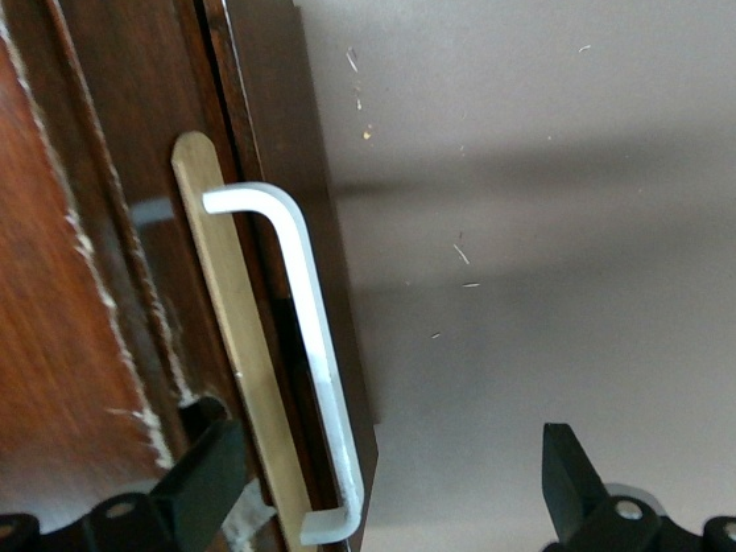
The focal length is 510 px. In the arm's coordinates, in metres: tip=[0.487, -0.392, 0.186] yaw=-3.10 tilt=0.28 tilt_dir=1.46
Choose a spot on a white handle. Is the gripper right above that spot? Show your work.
White handle: pixel (310, 342)
Going straight down, the gripper lands at: (422, 229)
Error right in the picture: about -0.034 m
Error up in the picture: about 0.012 m (as if seen from straight overhead; perspective puts the point's pixel below the landing spot)
Picture right, in the arm's axes = (cos(yaw), sin(yaw)) = (cos(-3.10), sin(-3.10)) = (-0.999, -0.042)
Picture up, in the arm's axes = (-sin(yaw), cos(yaw)) = (0.042, -0.999)
Move = error right * picture right + error up * picture up = -0.034 * (-0.999, -0.042) + 0.012 * (0.042, -0.999) = (0.034, -0.011) m
Goal = tip + move = (0.487, -0.392) + (0.034, -0.011) = (0.521, -0.403) m
Distance to move = sqrt(0.034^2 + (-0.011)^2) = 0.036 m
Lined up (within 0.02 m)? 0.036 >= 0.02, so no
